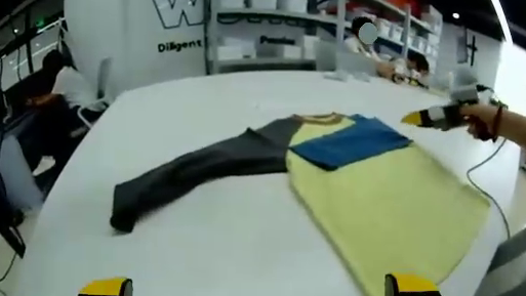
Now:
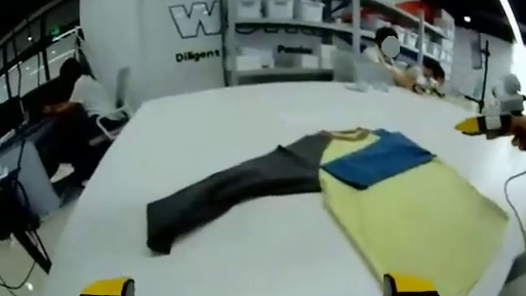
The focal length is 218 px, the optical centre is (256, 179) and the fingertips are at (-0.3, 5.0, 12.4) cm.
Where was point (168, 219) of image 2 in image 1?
[132, 199]
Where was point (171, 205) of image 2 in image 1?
[137, 185]
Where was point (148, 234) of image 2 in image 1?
[112, 213]
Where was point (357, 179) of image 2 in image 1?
[326, 160]
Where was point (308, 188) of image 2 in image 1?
[273, 169]
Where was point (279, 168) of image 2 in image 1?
[245, 149]
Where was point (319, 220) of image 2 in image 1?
[283, 201]
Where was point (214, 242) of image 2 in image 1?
[176, 220]
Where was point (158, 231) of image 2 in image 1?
[121, 210]
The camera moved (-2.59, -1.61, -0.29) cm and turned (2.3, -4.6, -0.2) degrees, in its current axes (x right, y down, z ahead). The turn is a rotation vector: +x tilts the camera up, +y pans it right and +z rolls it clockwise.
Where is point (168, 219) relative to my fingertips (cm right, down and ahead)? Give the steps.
Match in image 1: (132, 199)
Lens distortion: too large to triangulate
Estimated depth ≈ 25.2 cm
Right of the camera ≈ -10.9 cm
Down from the camera ≈ 5.0 cm
Offset = (right, down, depth) - fingertips = (-10.9, 5.0, 25.2) - (-0.3, 5.0, 12.4) = (-10.6, 0.0, 12.8) cm
Between the fingers? no
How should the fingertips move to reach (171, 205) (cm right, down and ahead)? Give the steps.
Match in image 1: (137, 185)
Lens distortion: too large to triangulate
Estimated depth ≈ 28.6 cm
Right of the camera ≈ -11.8 cm
Down from the camera ≈ 3.6 cm
Offset = (right, down, depth) - fingertips = (-11.8, 3.6, 28.6) - (-0.3, 5.0, 12.4) = (-11.5, -1.4, 16.2) cm
Between the fingers? no
